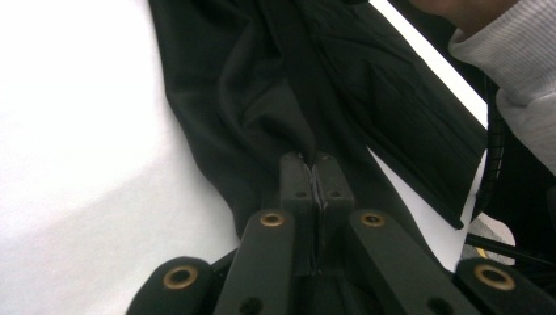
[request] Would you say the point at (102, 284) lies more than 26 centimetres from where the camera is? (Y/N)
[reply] N
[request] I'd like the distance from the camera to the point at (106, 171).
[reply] It's roughly 13 centimetres from the lens.
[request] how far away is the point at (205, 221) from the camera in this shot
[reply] About 14 centimetres from the camera.
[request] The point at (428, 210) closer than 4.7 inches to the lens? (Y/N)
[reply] N
